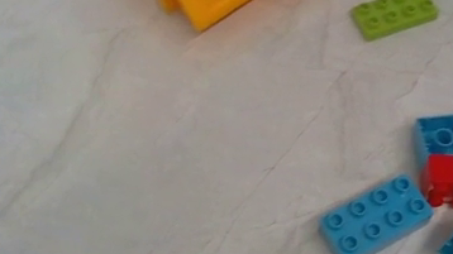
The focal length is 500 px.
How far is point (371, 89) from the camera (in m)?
0.370
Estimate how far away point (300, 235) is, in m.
0.315
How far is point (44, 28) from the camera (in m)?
0.410
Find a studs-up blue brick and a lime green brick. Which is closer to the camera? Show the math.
Studs-up blue brick: at (382, 215), depth: about 30.0 cm
Lime green brick: at (380, 17), depth: about 39.4 cm
Depths: 30.0 < 39.4
Closer: studs-up blue brick
